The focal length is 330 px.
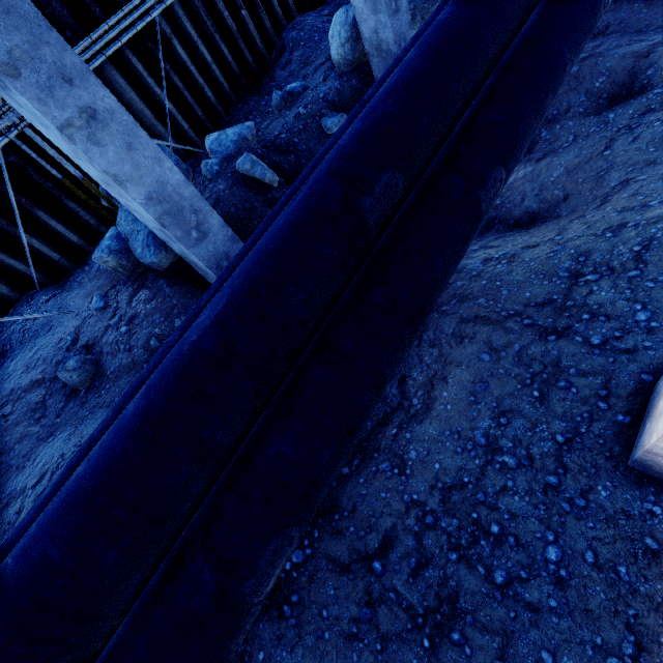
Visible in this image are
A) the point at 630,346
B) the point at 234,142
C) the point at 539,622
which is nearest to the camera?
the point at 539,622

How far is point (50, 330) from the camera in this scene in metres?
5.73

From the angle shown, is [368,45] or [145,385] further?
[368,45]

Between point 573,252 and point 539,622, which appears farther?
point 573,252

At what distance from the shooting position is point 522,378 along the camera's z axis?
277 centimetres

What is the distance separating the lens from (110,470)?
167 centimetres

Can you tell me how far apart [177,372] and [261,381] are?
46cm

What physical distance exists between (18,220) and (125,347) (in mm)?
3712

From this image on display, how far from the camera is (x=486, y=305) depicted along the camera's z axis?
3.39 metres

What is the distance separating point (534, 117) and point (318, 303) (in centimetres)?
277

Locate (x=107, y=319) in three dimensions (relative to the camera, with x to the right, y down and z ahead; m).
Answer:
(-3.54, -0.19, 5.23)

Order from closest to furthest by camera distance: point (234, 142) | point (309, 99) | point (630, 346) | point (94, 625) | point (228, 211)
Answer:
point (94, 625)
point (630, 346)
point (228, 211)
point (234, 142)
point (309, 99)

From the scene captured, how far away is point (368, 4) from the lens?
5320 mm

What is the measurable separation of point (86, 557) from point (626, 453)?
3.23m

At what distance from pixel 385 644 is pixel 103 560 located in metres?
1.91

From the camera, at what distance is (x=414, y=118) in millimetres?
2400

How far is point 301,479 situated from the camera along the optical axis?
2053 mm

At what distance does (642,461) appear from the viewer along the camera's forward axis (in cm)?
203

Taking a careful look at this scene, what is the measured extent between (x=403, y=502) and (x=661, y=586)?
152 cm

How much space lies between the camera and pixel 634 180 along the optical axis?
13.0 ft

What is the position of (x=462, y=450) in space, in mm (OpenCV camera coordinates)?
(1063, 962, 2689)

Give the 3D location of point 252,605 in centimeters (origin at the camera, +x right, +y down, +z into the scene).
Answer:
(-47, 161, 195)

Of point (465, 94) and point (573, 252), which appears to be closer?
point (465, 94)
